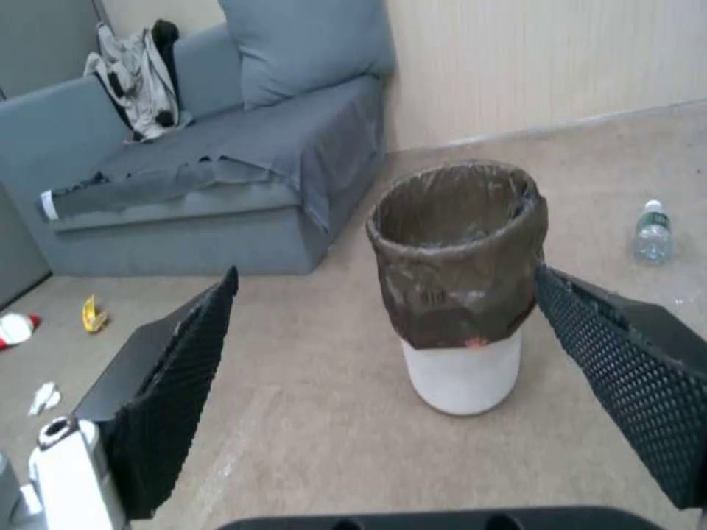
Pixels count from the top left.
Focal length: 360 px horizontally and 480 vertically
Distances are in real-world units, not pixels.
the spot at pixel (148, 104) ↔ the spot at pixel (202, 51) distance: 1.2 ft.
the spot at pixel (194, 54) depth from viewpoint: 5.4 ft.
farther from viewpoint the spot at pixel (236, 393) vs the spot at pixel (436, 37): The spot at pixel (436, 37).
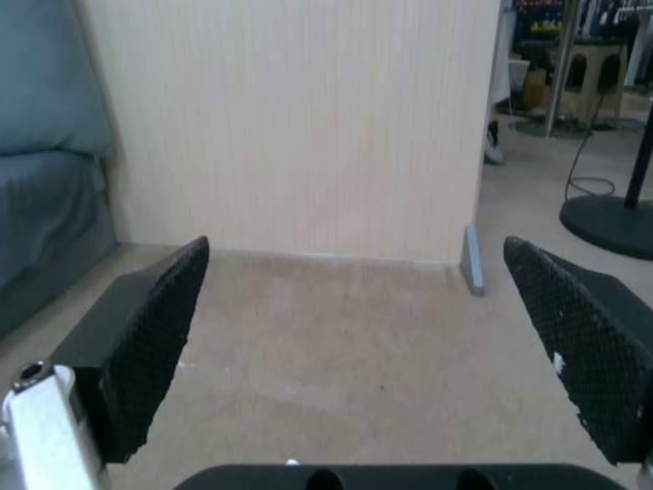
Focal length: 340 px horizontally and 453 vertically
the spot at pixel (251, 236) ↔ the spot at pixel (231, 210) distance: 0.3 ft.
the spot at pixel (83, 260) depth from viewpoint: 3.6 ft.
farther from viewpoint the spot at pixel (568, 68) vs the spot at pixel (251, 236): The spot at pixel (568, 68).
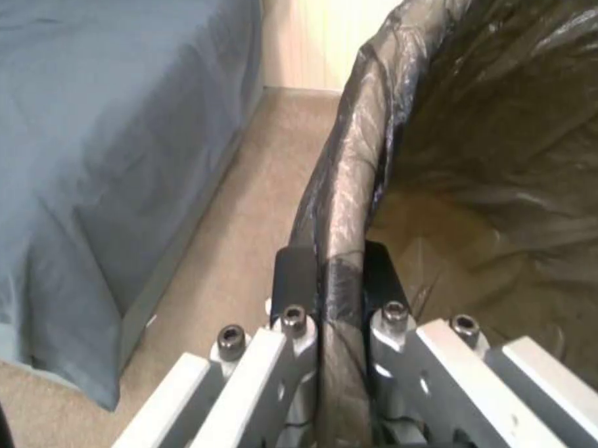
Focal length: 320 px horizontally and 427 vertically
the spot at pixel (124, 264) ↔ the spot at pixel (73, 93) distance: 0.6 ft.
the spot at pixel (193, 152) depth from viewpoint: 1.8 ft.
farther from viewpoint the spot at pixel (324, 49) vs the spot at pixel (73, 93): The spot at pixel (324, 49).
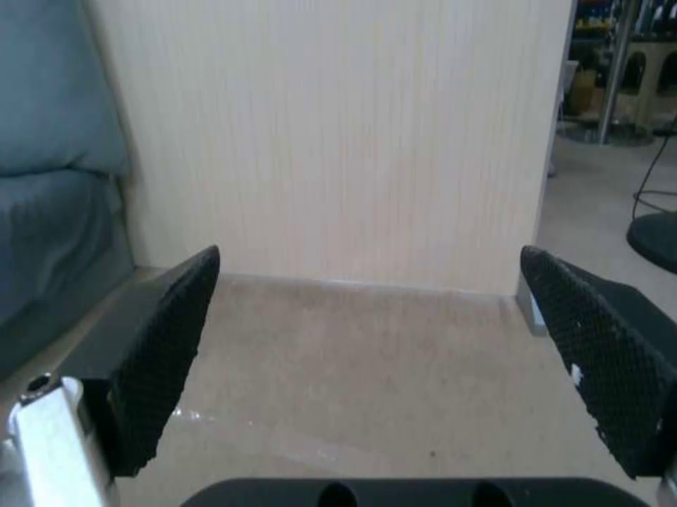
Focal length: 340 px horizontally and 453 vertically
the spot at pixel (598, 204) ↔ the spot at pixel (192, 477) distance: 5.7 ft.
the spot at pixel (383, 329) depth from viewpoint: 2.9 ft.
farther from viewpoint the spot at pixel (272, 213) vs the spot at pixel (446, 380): The spot at pixel (272, 213).
